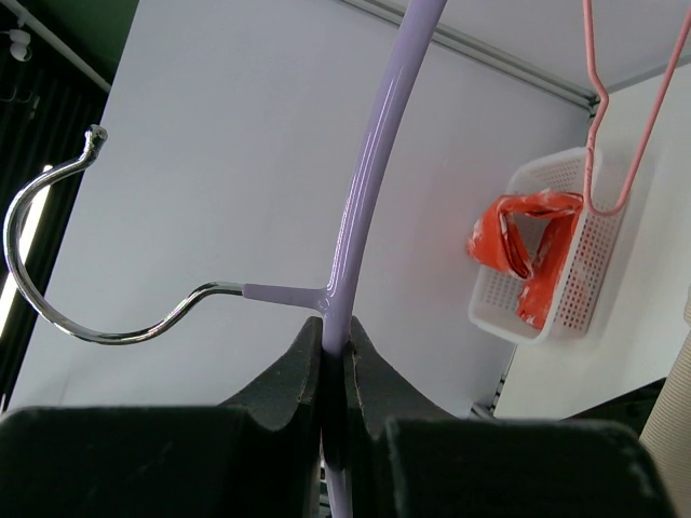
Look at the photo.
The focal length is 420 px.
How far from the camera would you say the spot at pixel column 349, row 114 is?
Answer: 86.3 centimetres
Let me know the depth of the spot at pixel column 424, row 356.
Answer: 94.4 centimetres
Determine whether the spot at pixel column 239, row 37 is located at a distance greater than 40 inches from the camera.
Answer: no
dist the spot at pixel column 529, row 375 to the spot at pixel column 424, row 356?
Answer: 22.0 centimetres
